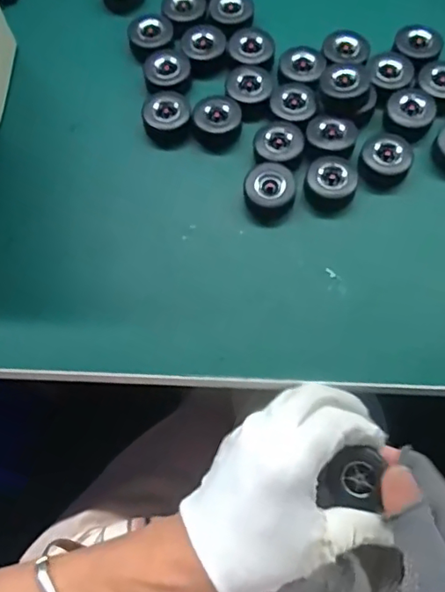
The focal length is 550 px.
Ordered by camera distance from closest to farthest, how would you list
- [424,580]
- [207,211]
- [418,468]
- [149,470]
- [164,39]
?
[424,580] → [418,468] → [207,211] → [164,39] → [149,470]

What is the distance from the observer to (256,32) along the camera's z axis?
44.7cm

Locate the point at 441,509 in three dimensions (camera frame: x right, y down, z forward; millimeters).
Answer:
(130, 126, 319)

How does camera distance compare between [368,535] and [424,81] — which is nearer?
[368,535]

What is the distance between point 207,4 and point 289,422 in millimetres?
353

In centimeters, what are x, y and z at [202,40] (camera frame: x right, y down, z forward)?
(-1.6, -20.6, 45.0)

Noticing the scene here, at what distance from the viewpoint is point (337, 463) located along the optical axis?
33.2 cm

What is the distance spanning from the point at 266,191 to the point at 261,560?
0.244 meters

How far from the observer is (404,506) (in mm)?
307

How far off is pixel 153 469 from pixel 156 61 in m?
0.352

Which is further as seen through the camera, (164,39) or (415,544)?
(164,39)

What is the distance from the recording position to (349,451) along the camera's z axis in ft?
1.082

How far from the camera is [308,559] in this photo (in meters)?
0.298

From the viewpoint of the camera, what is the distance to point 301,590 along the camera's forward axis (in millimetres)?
390

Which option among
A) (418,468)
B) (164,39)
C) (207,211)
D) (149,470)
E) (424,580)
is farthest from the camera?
(149,470)

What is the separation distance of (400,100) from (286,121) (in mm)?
88

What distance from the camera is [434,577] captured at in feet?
0.979

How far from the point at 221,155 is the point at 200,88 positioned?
0.063 m

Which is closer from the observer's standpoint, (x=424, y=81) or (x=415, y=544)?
(x=415, y=544)

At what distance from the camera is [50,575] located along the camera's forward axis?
1.052 feet

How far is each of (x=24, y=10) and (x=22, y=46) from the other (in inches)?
1.76

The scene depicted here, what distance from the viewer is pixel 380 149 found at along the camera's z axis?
40.3cm

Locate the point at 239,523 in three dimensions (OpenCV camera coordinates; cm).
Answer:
(0.9, 12.2, 29.1)
